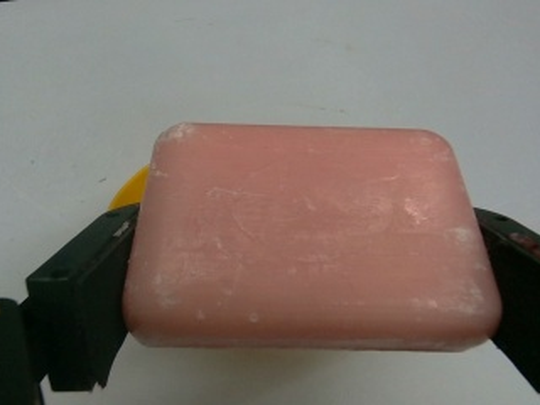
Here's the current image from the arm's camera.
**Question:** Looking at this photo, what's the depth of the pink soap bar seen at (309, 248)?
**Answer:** around 7.4 cm

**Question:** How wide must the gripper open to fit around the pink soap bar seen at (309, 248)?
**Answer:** around 4.9 cm

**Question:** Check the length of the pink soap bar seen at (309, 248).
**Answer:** around 7.3 cm

